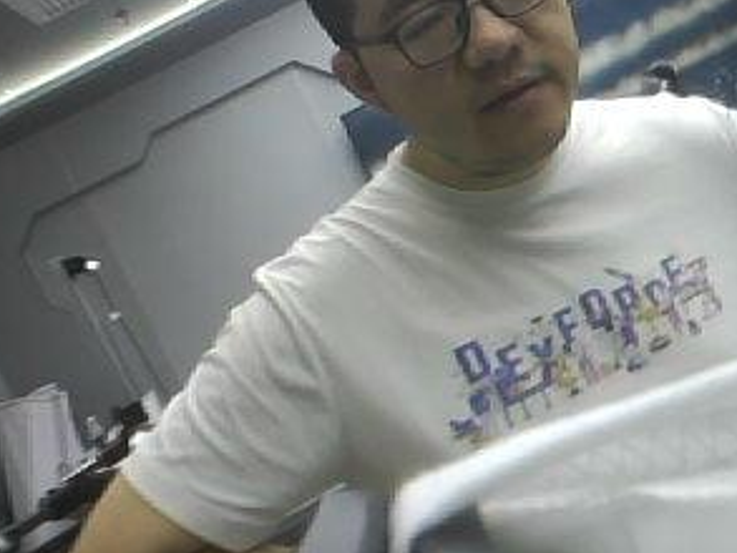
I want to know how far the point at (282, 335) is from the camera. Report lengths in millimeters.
Around 899mm
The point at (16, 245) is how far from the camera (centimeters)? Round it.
Around 533cm
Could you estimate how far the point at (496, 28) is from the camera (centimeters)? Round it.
Around 72cm
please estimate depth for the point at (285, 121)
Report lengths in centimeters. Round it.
Around 533cm
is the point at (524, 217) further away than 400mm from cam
Yes
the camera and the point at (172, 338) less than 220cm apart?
No
